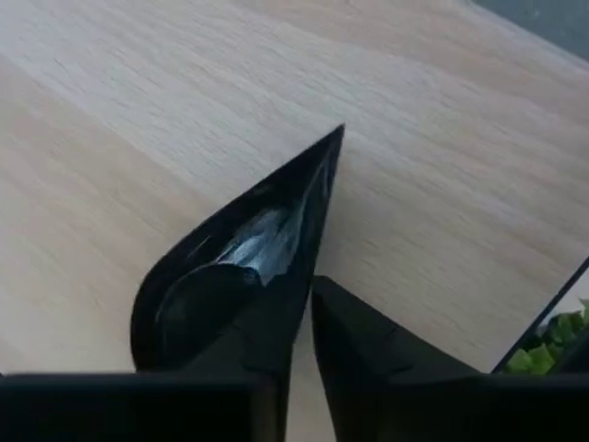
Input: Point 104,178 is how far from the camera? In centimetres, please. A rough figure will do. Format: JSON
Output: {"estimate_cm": 13}
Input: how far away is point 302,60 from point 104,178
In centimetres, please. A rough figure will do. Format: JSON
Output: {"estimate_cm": 7}
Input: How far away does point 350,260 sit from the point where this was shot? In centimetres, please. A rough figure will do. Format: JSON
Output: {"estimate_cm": 11}
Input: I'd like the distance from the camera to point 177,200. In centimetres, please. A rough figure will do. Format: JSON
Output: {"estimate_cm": 12}
